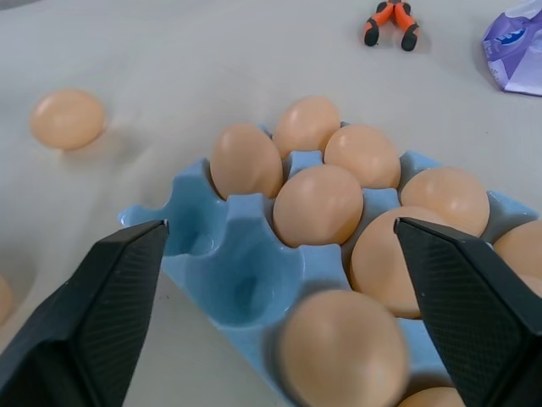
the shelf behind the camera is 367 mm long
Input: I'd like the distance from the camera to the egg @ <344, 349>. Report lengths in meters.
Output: 0.114 m
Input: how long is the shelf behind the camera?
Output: 367 mm
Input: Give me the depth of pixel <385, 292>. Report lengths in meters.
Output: 0.138 m
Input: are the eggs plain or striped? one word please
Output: plain
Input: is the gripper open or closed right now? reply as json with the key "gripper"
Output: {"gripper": "open"}
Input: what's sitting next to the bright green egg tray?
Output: the tray is blue, not green
